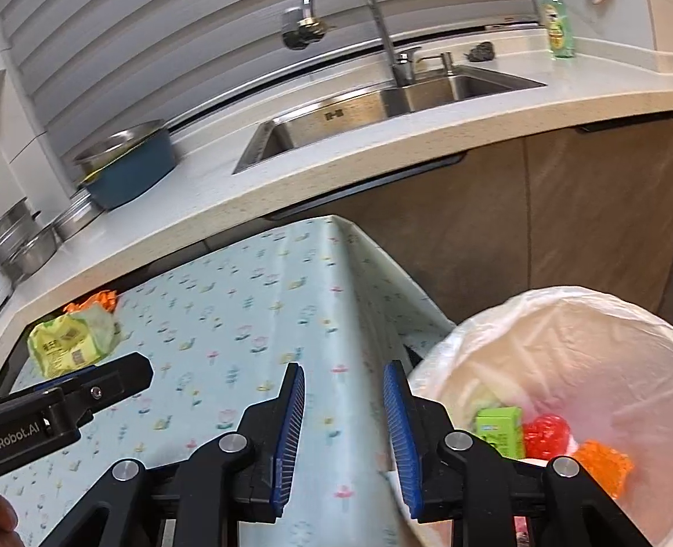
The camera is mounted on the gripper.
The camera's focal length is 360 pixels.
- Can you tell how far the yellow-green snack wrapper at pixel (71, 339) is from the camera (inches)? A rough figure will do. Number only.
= 15
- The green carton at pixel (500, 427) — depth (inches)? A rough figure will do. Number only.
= 12
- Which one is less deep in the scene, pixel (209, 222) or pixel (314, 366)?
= pixel (314, 366)
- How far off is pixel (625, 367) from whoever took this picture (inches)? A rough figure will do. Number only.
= 10
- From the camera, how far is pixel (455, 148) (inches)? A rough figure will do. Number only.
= 18
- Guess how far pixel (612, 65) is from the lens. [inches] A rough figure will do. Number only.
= 22
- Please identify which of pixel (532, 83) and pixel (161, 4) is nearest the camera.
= pixel (532, 83)
